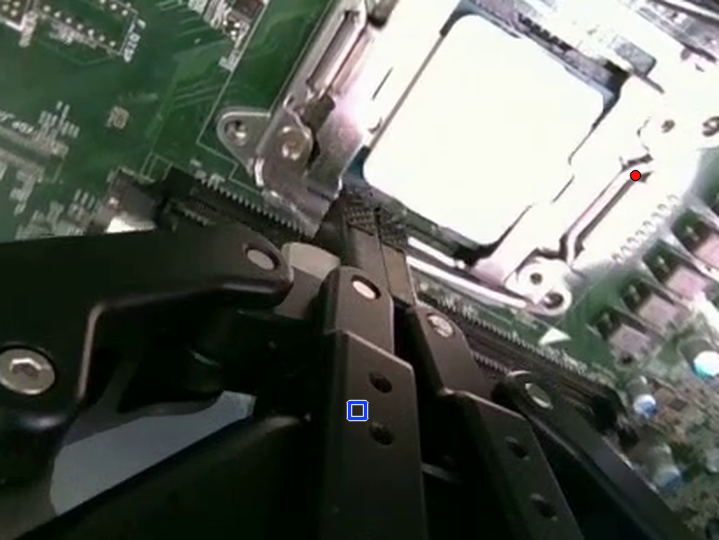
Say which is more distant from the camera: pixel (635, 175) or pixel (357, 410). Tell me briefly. Looking at pixel (635, 175) and pixel (357, 410), the one further back is pixel (635, 175).
